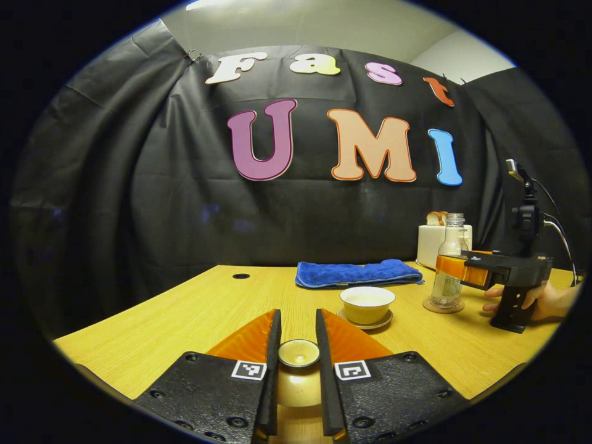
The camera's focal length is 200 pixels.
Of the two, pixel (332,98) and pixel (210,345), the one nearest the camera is pixel (210,345).
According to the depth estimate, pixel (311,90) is 62.4 centimetres from the camera.
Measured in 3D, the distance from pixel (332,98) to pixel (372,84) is 24.6 centimetres.
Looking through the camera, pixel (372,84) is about 62.4 centimetres away.
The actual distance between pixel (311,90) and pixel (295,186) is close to 47.2 centimetres.
